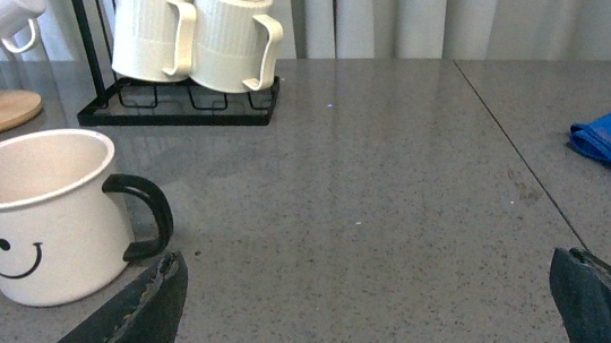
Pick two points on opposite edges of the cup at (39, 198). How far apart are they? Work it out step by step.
Actual size ≈ 11.9 cm
Opposite edges: (25, 134), (63, 303)
Size in pixels = sqrt((63 - 25)^2 + (303 - 134)^2) = 173 px
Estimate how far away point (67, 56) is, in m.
0.759
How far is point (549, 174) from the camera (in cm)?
42.5
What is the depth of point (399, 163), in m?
0.446
